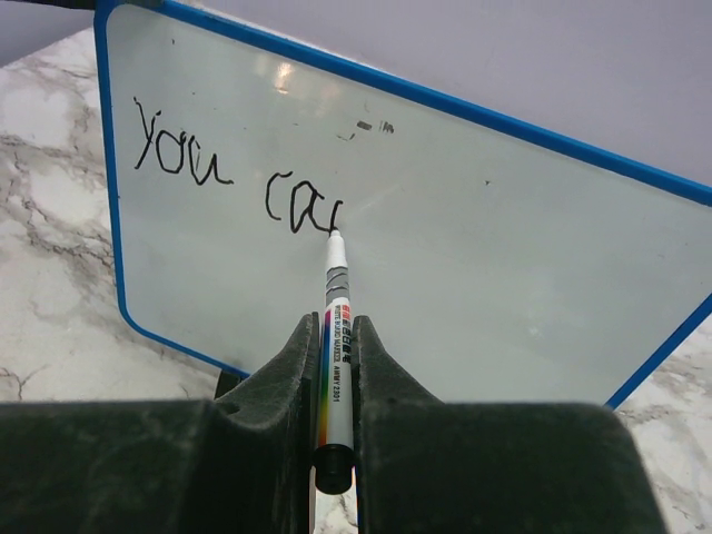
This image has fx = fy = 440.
### Let me know the depth of point [176, 226]. [cm] Roughly is fine. Return JSON.
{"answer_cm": 24}

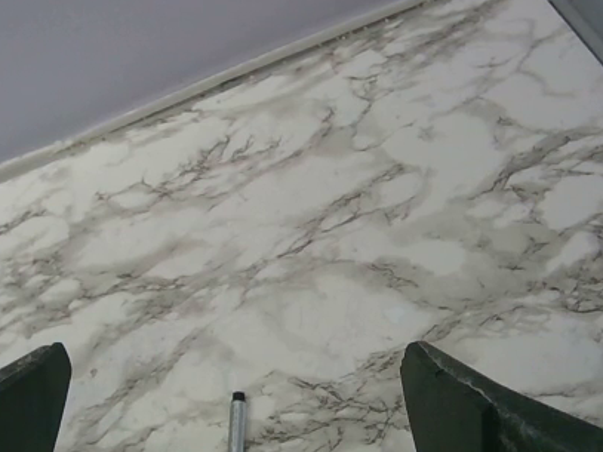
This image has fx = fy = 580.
### Let me know the depth of point [409, 233]. [cm] Roughly is fine. Return JSON.
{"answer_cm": 45}

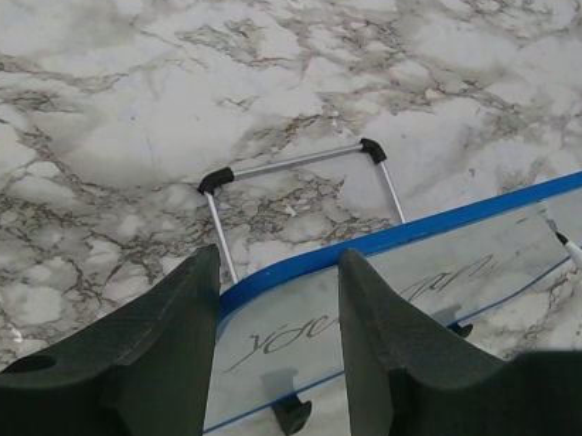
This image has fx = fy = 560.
### Let me know the depth of point [378, 388]. [cm] Roughly is fine. Return JSON.
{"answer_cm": 7}

